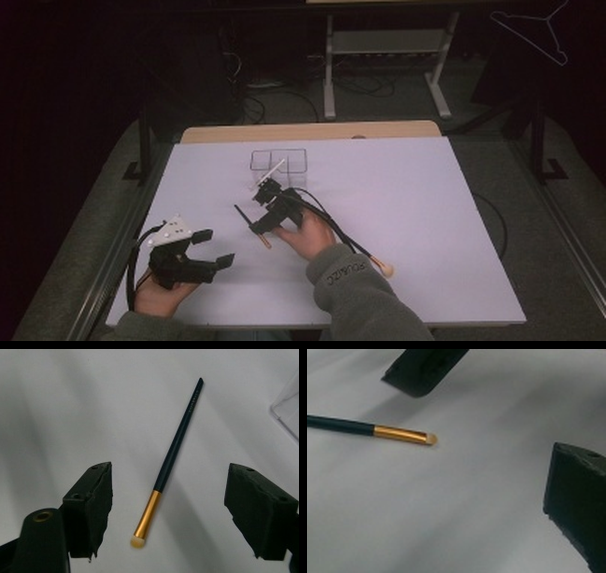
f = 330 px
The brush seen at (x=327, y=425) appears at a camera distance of 20.9 centimetres.
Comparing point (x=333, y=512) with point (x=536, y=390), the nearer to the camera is point (x=333, y=512).
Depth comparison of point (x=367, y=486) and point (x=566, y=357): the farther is point (x=566, y=357).
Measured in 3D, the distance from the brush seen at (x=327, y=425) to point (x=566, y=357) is 23.2 centimetres.
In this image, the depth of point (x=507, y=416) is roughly 26.0 centimetres.
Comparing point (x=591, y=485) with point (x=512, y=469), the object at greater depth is point (x=512, y=469).
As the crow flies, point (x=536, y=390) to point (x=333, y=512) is 19.3 centimetres.
